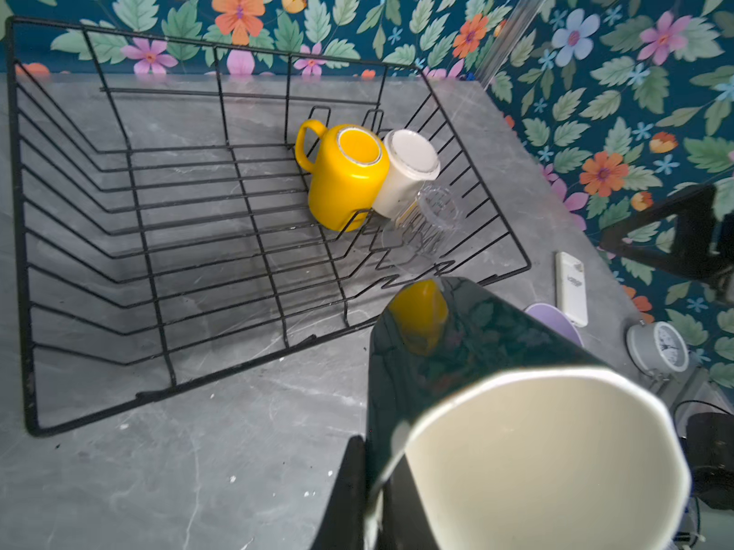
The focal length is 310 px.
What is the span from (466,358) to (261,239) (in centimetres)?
35.6

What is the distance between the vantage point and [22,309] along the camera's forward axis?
0.192 meters

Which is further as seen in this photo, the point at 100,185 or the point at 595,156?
the point at 595,156

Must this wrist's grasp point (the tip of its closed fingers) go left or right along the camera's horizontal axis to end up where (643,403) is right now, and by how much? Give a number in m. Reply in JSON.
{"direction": "right", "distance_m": 0.066}

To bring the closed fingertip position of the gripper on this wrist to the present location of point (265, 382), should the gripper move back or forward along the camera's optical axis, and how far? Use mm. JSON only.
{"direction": "forward", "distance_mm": 233}

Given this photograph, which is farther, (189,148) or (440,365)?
(189,148)

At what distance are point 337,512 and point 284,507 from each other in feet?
0.929

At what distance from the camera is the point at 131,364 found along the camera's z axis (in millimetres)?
291

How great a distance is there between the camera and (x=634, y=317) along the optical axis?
58.6 centimetres

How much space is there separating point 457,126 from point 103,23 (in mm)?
576

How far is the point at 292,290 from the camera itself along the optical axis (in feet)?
1.228

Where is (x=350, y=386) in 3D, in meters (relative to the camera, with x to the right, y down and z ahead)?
(-0.019, 0.120, 0.354)

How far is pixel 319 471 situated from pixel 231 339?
0.157m

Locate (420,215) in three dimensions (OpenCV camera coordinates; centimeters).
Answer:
(6.2, -6.4, 35.4)

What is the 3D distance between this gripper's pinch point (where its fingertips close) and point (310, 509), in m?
0.262

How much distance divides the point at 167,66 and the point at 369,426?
575 millimetres

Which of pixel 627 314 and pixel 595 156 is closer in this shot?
pixel 627 314

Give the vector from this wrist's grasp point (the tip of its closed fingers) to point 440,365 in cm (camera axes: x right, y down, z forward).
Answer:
(1.7, -2.9, -1.2)

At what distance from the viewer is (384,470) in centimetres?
7.1

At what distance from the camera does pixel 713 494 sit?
1.070 feet

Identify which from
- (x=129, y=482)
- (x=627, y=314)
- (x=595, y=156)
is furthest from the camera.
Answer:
(x=595, y=156)

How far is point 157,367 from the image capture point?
0.991 feet

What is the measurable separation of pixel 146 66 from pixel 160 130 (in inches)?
4.78

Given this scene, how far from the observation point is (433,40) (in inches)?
25.42

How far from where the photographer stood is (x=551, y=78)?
67.5 centimetres

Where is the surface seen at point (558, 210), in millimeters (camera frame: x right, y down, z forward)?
(413, -130, 647)

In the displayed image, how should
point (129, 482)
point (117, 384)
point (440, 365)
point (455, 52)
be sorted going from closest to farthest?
point (440, 365)
point (129, 482)
point (117, 384)
point (455, 52)
